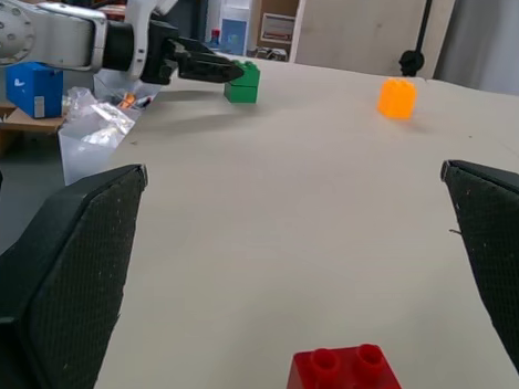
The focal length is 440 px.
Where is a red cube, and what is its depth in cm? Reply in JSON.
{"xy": [350, 376], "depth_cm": 13.7}
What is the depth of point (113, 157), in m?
0.333
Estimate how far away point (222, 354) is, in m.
0.184
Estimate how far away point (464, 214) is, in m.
0.095
